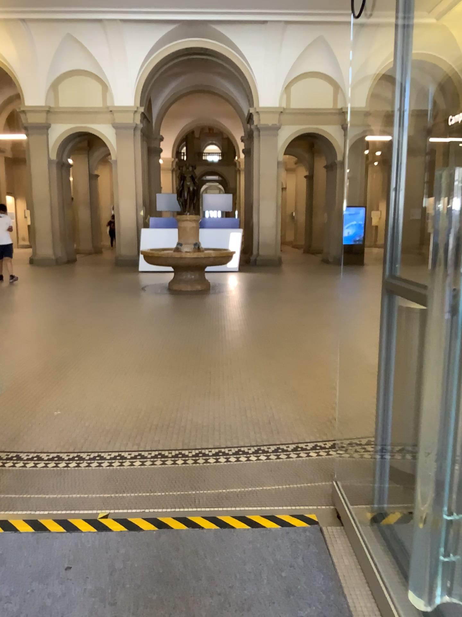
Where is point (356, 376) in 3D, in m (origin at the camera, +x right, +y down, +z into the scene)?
(1.13, 0.63, 4.70)

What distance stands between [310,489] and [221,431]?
0.90 metres

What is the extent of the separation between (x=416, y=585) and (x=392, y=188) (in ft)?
4.96

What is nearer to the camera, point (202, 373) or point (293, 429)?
point (293, 429)

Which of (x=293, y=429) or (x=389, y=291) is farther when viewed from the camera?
(x=293, y=429)

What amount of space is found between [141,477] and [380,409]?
1.36 metres

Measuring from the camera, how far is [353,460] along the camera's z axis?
308cm

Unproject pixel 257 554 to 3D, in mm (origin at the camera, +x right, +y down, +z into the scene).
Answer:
(109, 1058, 2215)

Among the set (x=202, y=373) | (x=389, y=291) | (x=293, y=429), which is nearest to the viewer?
(x=389, y=291)

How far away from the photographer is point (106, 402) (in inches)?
158

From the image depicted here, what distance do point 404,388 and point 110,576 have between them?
7.44 ft

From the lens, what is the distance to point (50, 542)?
7.56 feet

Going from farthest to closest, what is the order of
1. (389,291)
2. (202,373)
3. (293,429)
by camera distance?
(202,373) → (293,429) → (389,291)

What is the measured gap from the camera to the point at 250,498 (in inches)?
104

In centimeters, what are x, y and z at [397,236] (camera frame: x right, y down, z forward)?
(71, -30, 224)

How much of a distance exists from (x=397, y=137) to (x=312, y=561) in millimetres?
1798

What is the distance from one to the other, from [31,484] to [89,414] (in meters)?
0.97

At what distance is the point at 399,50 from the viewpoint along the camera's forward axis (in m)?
2.18

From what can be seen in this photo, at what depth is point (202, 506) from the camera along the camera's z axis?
259 centimetres

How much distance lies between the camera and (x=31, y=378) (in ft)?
14.9

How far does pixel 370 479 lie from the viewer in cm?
283

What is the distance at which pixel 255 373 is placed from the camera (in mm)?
4750
